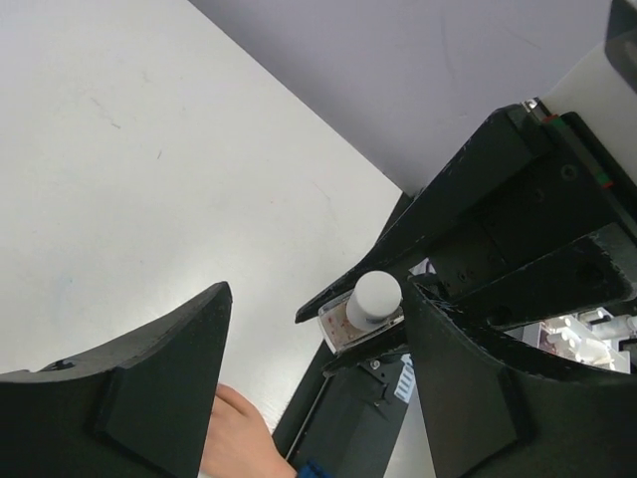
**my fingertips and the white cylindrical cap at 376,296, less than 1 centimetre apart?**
No

